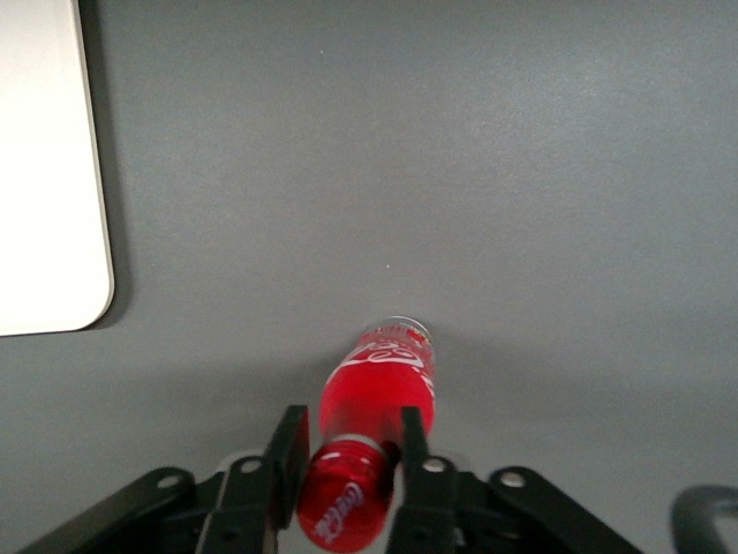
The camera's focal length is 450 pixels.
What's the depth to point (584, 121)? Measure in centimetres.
28
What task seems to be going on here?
A gripper seems to be grasping or about to pick up a red Coke bottle.
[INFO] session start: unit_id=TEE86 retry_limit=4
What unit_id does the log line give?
TEE86
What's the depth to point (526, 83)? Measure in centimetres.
28
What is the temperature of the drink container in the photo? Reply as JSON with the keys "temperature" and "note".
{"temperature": null, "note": "can't tell from the photo"}
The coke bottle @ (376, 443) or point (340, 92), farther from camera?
point (340, 92)
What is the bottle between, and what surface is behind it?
The bottle is between the two black gripper fingers, with a plain grey surface behind it.
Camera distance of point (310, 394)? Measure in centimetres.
31
